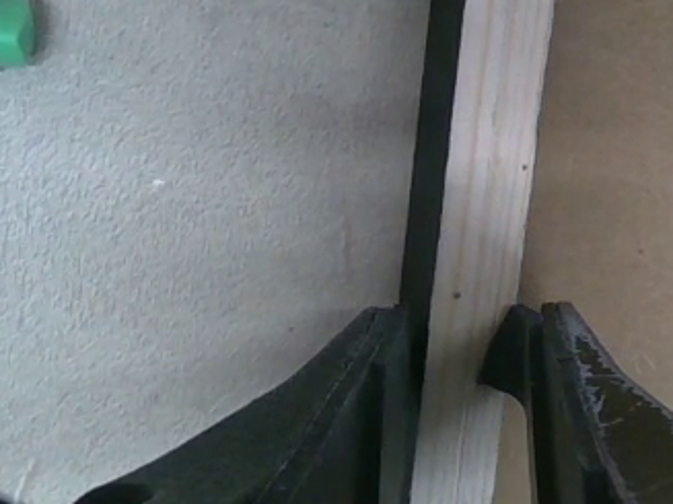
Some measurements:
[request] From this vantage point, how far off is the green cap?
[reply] around 5.2 in
